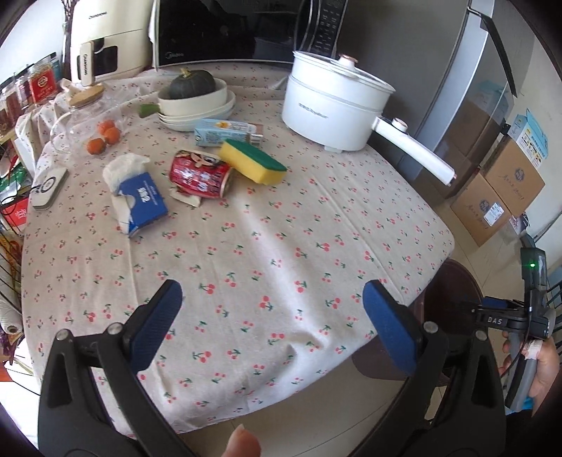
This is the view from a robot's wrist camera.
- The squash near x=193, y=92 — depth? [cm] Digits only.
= 34.6
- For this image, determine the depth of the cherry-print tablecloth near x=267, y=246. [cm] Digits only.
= 25.8
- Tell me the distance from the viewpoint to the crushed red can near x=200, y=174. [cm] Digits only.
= 26.5
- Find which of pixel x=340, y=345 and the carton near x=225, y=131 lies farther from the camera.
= carton near x=225, y=131
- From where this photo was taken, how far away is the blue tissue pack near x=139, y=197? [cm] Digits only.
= 24.8
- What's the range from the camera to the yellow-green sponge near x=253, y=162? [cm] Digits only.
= 27.6
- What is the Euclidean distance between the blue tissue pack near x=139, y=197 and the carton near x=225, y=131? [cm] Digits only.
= 17.6
